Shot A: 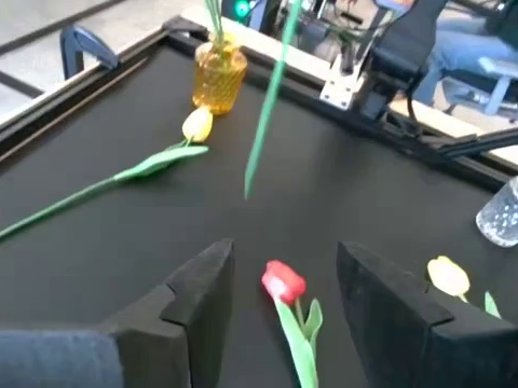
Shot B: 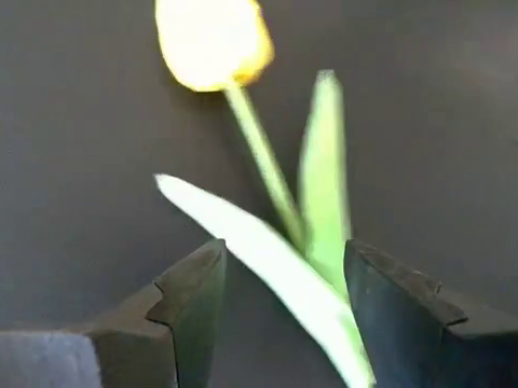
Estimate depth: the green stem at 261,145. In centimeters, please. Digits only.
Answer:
13.9
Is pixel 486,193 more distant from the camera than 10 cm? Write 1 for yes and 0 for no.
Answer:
1
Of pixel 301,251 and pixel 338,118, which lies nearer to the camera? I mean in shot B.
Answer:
pixel 301,251
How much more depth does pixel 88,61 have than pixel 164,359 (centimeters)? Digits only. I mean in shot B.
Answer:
7.6
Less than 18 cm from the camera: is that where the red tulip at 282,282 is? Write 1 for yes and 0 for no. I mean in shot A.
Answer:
0
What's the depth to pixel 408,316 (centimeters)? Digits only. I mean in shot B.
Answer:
7.0
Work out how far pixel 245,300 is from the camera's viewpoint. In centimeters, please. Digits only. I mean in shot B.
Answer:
13.4
